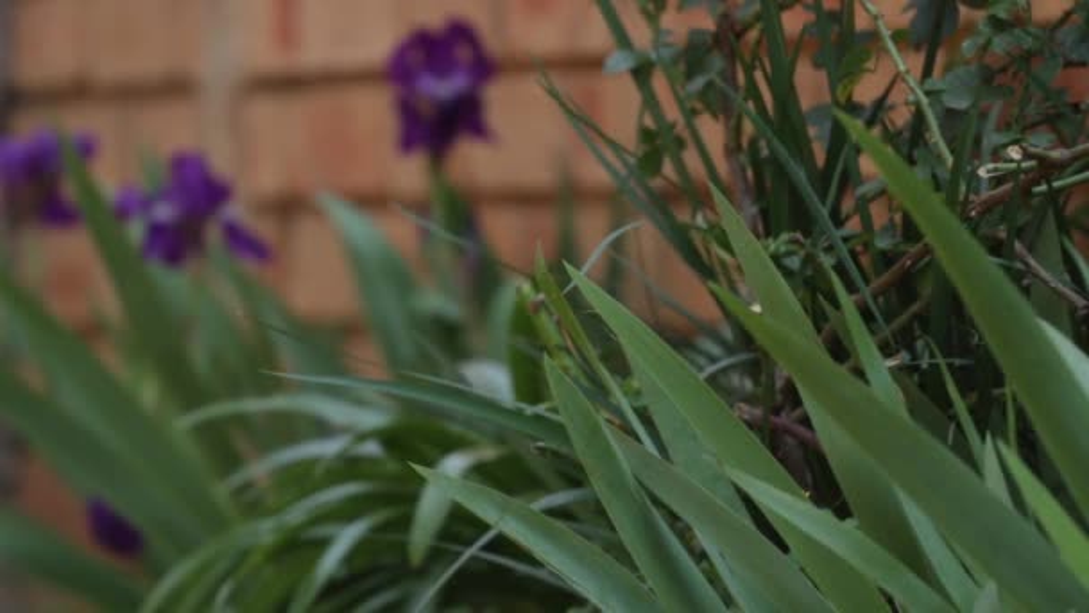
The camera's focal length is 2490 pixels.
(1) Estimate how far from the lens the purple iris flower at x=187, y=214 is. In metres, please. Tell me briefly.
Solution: 1.62 m or so.
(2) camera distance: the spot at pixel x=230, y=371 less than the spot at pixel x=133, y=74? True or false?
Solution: True
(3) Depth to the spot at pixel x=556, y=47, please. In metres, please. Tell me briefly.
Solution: Looks like 1.75 m.
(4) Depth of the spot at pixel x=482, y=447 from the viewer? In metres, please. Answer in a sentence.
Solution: It's 1.24 m away.
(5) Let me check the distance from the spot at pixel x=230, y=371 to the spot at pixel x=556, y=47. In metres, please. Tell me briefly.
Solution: Around 0.36 m.
